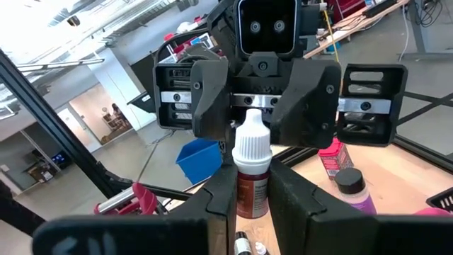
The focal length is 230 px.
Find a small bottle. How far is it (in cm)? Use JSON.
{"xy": [252, 153], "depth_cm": 9.5}
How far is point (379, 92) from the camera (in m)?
0.156
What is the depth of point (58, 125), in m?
0.573
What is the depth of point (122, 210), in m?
0.534
